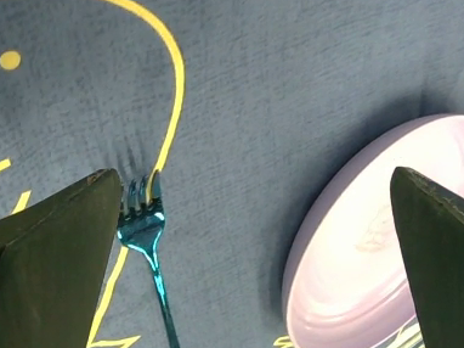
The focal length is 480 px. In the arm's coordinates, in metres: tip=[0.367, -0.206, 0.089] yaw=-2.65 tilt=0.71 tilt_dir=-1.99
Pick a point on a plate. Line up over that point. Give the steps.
Plate: pixel (345, 287)
Where the gripper would land: (165, 105)
Offset right in the picture ≈ 0.129 m
Offset up in the picture ≈ -0.186 m
Picture right, in the arm's axes = (cos(yaw), sin(yaw)) = (cos(-2.65), sin(-2.65)) = (-0.882, -0.472)
Picture up, in the arm's axes = (-sin(yaw), cos(yaw)) = (0.472, -0.882)
Move = offset right * picture right + offset up * picture up = 0.129 * (-0.882, -0.472) + (-0.186) * (0.472, -0.882) = (-0.202, 0.103) m
New position = tip + move = (0.367, -0.206) + (-0.202, 0.103) = (0.165, -0.103) m
Length of the move = sqrt((-0.202)^2 + 0.103^2) = 0.227 m
Lined up already (within 0.02 m)? 0.227 >= 0.02, so no
